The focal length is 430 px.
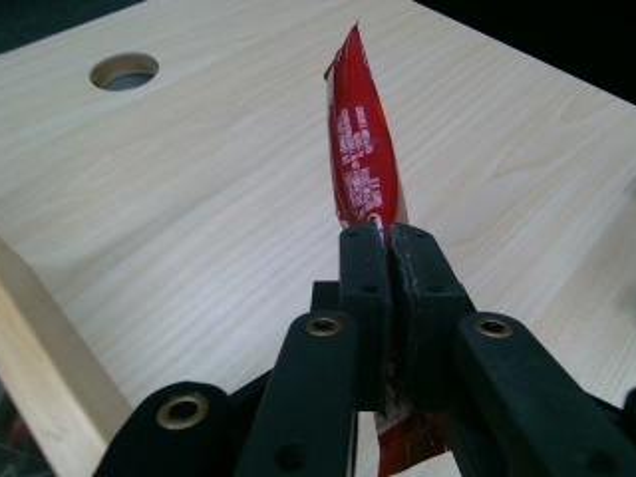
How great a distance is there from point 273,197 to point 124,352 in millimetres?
114

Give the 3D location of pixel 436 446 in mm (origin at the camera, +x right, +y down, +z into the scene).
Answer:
(24, 43, 87)

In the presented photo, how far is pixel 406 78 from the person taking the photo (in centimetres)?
33.0

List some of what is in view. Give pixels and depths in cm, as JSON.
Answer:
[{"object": "red sachet", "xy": [362, 158], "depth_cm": 13.1}]

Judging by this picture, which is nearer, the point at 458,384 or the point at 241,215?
the point at 458,384

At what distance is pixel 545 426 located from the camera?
5.0 cm

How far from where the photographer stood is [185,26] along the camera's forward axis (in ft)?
1.23

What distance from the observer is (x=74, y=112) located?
309 millimetres

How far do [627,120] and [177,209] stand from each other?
0.32m

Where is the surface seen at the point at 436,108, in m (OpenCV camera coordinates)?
(0.086, -0.095, 0.308)

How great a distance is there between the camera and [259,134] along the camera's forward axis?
29.3 cm

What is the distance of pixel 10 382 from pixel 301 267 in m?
0.13

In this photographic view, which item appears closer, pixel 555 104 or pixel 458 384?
pixel 458 384

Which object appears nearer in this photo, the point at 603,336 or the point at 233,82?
the point at 603,336

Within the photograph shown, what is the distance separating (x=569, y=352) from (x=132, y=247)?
23.1cm

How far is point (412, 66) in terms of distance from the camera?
0.34 m

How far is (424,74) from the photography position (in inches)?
13.07

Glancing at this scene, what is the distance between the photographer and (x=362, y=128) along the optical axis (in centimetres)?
13.5
